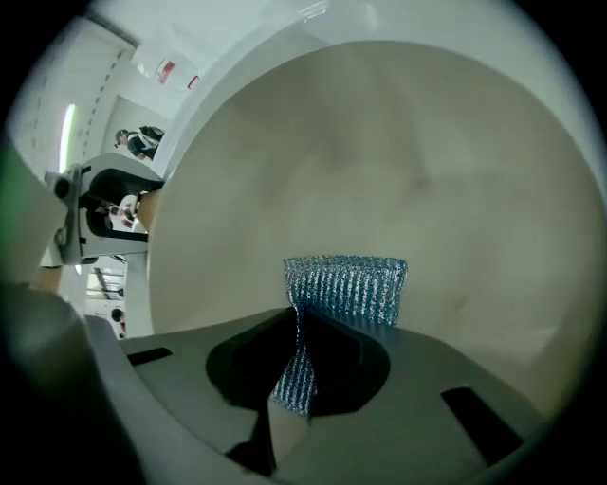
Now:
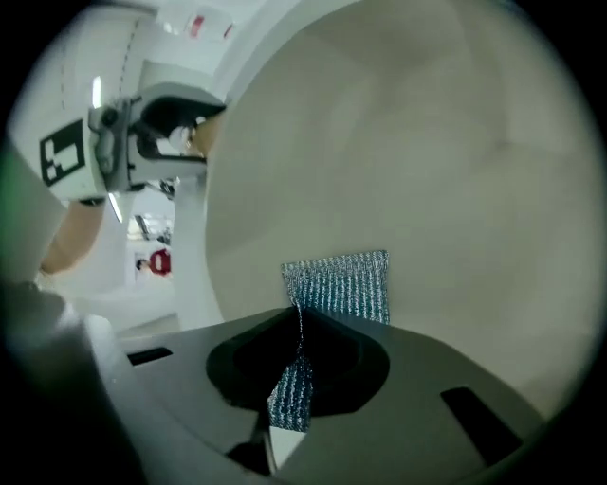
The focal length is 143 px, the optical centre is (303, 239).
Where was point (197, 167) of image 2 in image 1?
[140, 244]
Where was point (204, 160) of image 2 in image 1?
[146, 236]
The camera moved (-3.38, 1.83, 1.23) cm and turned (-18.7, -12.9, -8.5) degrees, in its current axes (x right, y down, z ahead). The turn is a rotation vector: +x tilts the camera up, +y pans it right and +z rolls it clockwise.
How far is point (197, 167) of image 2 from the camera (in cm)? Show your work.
Match in image 1: (140, 244)
Lens distortion: too large to triangulate
Depth ~ 11.9 cm
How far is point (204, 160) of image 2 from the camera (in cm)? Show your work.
Match in image 1: (146, 236)
Lens distortion: too large to triangulate
Depth ~ 12.0 cm
